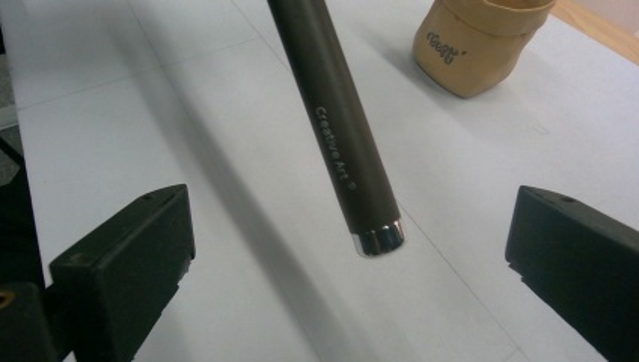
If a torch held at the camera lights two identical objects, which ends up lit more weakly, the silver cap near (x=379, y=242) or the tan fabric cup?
The tan fabric cup.

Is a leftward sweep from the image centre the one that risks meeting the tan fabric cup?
No.

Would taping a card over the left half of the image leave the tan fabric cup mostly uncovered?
Yes.

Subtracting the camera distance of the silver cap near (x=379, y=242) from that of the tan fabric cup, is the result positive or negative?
Positive.

